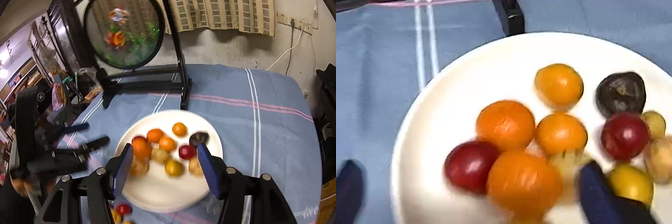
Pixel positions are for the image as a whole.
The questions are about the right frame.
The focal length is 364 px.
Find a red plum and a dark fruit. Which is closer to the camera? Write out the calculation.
Red plum: pixel (471, 166), depth ≈ 22.7 cm
Dark fruit: pixel (621, 94), depth ≈ 28.2 cm
Compare the depths: 22.7 < 28.2
Answer: red plum
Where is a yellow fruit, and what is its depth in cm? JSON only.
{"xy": [631, 184], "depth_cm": 21.8}
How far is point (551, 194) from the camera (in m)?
0.202
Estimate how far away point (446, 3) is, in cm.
39.0
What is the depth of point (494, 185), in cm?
20.4
